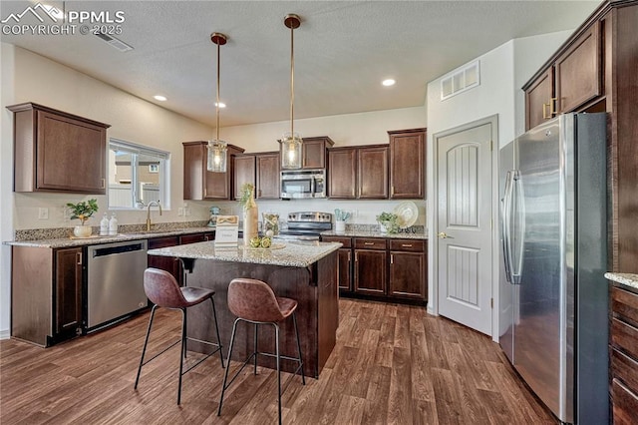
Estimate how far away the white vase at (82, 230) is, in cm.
308.4
